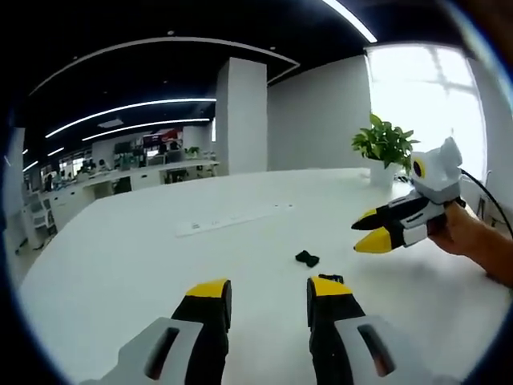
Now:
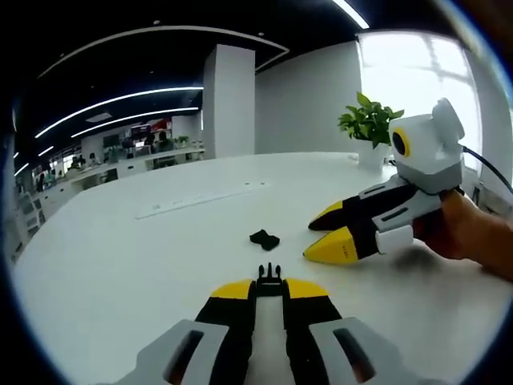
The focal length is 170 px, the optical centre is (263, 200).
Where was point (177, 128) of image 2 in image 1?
[188, 138]
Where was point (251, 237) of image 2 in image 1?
[296, 256]
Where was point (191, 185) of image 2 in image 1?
[222, 204]
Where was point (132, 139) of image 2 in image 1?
[143, 147]
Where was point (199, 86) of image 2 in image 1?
[212, 97]
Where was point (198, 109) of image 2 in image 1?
[209, 120]
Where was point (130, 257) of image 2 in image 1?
[185, 276]
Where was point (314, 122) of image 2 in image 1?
[325, 137]
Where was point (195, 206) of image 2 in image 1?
[234, 227]
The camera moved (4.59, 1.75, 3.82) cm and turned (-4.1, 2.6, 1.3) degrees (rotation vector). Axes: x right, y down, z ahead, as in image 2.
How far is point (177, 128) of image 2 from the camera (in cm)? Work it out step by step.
Match in image 1: (188, 138)
Lens distortion: too large to triangulate
Estimated depth ~ 393.5 cm
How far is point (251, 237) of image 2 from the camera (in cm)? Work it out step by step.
Match in image 1: (296, 256)
Lens distortion: small
With the camera's turn undone = (296, 256) rotated by (4.1, -2.6, -1.3) degrees = (289, 242)
Disparity in x = 289 - 251 = 38 px
Pixels from centre = 289 - 263 = 26 px
Depth = (focal length * move right - pixels from centre * move ahead) / disparity = (170 * 4.59 - 26 * 3.82) / 38 = (780.3 - 99.32) / 38 = 680.98 / 38 = 17.9 cm
